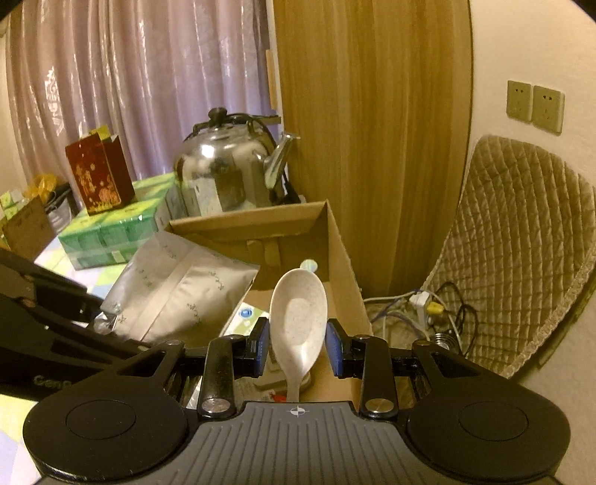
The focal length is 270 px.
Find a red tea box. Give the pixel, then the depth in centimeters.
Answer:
(99, 175), 43.6 centimeters

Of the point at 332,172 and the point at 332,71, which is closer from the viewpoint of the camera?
the point at 332,71

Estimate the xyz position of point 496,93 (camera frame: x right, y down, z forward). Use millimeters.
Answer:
(476, -392, 446)

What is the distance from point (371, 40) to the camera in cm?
46.2

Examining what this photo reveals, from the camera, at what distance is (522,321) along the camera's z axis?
39.9cm

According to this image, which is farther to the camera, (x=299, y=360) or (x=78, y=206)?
(x=78, y=206)

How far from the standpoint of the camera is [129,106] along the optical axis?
3.688 feet

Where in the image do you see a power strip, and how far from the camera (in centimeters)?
(421,306), 67.8 centimeters

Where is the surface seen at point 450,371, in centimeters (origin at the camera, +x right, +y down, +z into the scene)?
(4.6, 3.4, 7.0)

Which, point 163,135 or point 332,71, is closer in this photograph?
point 332,71

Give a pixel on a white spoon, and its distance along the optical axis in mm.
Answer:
(298,321), 147 mm

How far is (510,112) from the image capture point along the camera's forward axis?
1.388 feet

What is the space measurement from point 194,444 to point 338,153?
25.74 inches

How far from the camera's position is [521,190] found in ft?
1.327

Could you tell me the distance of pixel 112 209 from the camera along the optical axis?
0.486m

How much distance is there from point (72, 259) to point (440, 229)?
0.989 metres

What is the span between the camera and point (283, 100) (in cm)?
54.2

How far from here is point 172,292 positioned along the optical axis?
0.486 ft

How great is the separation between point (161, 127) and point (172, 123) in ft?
0.209

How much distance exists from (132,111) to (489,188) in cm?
158.0
